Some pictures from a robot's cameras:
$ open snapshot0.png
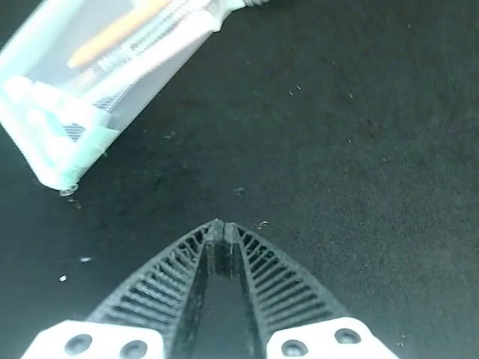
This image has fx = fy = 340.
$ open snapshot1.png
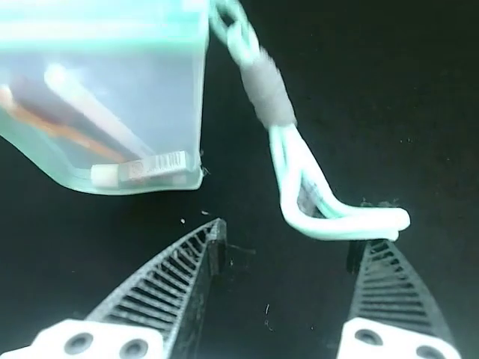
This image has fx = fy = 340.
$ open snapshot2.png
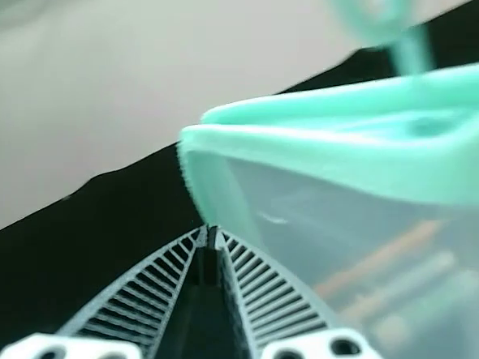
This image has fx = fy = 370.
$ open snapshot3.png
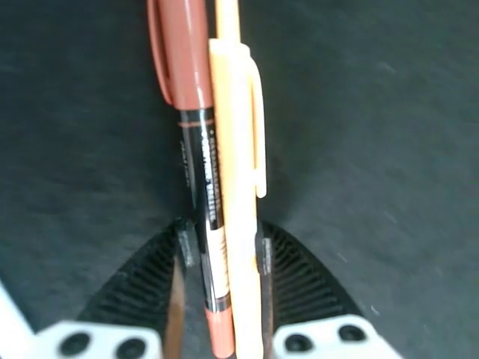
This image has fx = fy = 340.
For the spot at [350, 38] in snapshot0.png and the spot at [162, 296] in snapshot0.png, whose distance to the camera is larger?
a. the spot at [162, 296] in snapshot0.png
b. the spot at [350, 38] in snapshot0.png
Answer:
b
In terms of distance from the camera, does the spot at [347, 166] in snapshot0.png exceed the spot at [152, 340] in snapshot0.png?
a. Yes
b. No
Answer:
a
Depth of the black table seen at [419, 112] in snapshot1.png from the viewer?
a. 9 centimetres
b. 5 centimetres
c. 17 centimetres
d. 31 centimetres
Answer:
d
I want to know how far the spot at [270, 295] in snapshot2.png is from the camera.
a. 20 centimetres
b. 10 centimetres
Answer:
b
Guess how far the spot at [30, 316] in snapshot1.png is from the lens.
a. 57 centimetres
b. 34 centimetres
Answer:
b
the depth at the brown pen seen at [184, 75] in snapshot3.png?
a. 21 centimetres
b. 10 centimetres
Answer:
b
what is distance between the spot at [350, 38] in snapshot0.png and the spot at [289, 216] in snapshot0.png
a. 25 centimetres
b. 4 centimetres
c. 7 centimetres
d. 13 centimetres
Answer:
d
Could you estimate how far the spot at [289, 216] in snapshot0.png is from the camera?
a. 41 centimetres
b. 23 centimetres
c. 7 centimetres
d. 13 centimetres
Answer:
b
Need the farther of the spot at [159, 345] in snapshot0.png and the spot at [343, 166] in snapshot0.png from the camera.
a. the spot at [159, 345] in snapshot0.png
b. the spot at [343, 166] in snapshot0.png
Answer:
b
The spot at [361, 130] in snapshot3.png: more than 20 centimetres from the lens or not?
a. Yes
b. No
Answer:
b
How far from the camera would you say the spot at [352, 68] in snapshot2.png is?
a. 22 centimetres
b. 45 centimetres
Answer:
b
